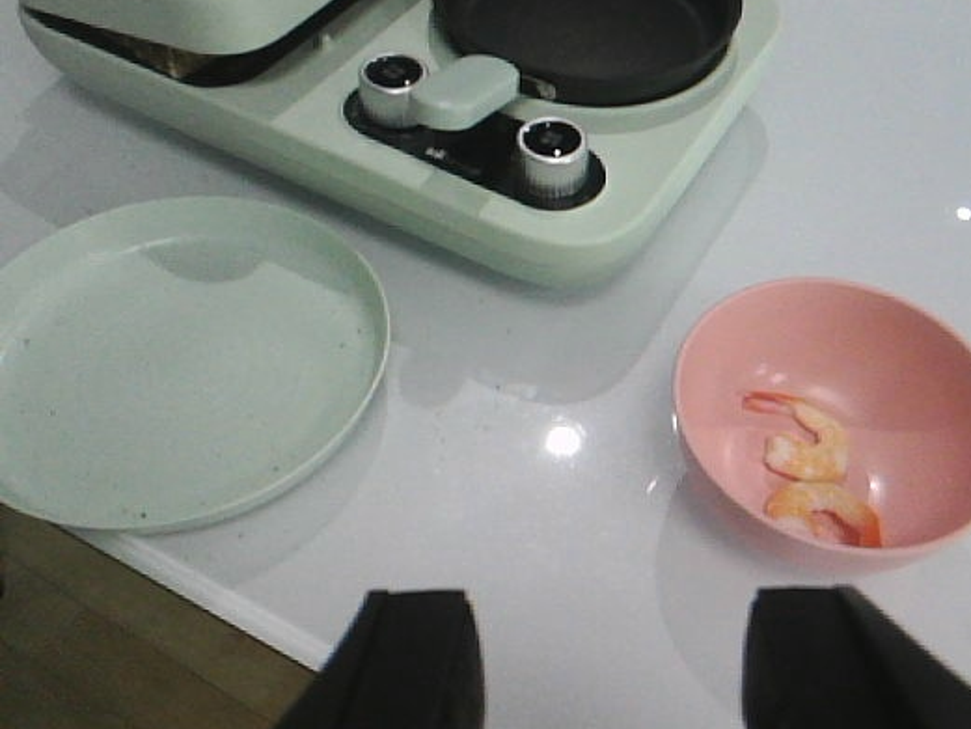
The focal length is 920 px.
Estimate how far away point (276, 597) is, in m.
0.361
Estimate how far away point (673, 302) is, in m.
0.469
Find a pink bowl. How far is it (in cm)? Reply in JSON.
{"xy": [867, 357], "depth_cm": 41.1}
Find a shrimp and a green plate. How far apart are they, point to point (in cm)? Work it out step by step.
Shrimp: at (822, 506), depth ≈ 38.7 cm
Green plate: at (196, 342), depth ≈ 42.5 cm
Gap across the image ≈ 28.8 cm
Depth gap = 42.5 - 38.7 = 3.8 cm
Distance = sqrt(gap across the image^2 + depth gap^2) = sqrt(28.8^2 + 3.8^2) = 29.0 cm
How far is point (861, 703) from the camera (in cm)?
9.1
